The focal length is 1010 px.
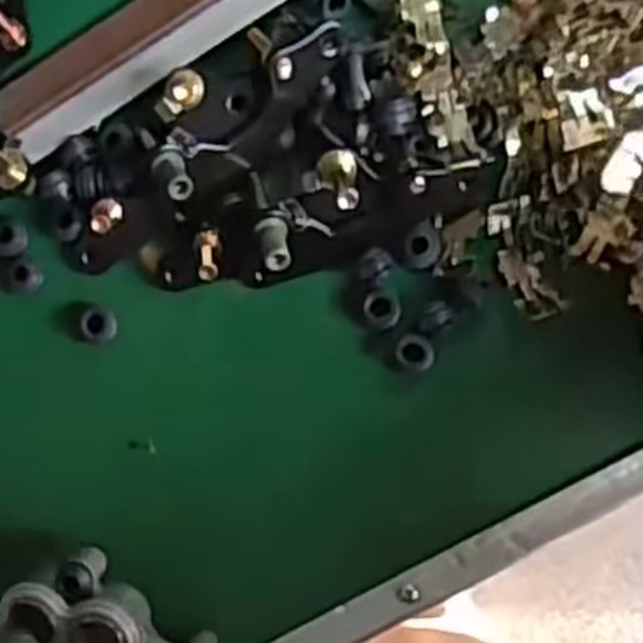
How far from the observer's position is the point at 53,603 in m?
0.418

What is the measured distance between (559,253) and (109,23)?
0.232 m

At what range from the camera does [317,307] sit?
46.8 centimetres

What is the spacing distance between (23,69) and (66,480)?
0.196 metres

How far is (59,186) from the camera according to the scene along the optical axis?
0.470 meters

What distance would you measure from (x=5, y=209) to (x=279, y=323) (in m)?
0.141

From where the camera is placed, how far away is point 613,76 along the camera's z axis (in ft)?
1.544

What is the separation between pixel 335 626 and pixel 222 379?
0.411 feet

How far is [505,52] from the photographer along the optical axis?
0.474 m

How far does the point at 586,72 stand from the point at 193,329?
204 millimetres

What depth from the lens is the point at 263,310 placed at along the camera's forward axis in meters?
0.471

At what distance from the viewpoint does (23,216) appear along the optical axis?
1.540 feet

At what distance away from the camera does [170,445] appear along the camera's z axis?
469mm

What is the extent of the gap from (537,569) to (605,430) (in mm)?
774

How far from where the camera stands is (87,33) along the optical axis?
0.483 m

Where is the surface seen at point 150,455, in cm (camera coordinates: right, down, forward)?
(-8.1, 6.3, 46.8)

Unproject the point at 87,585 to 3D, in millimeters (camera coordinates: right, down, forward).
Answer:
(-101, 114, 418)

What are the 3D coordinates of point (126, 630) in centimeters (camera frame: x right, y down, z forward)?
(-8.2, 13.1, 41.1)
